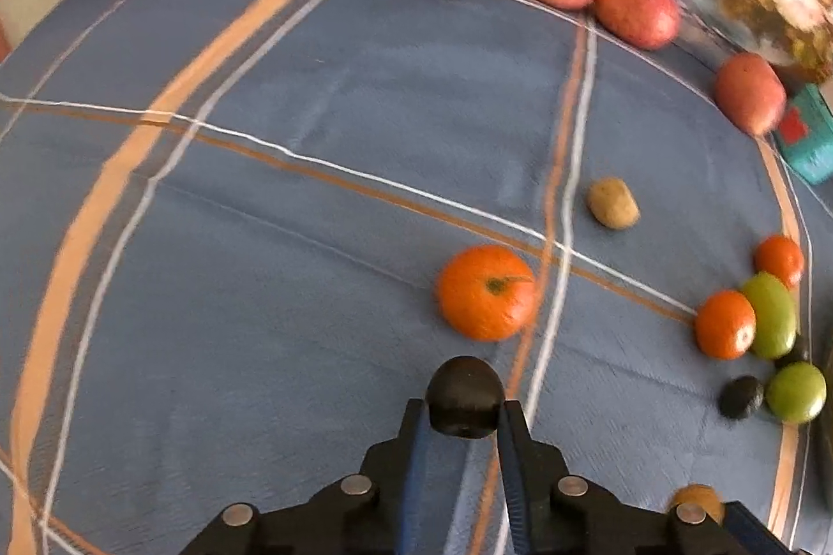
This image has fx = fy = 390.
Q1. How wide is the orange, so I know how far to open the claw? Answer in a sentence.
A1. A gripper closing on the orange needs an opening of about 3.8cm.

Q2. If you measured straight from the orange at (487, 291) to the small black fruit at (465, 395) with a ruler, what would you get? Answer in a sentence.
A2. The distance of the orange from the small black fruit is about 3.8cm.

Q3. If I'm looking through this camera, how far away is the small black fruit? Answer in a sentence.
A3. From the lens, the small black fruit is about 12.9cm away.

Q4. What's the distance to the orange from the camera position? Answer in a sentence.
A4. In this image, the depth of the orange is roughly 14.0cm.

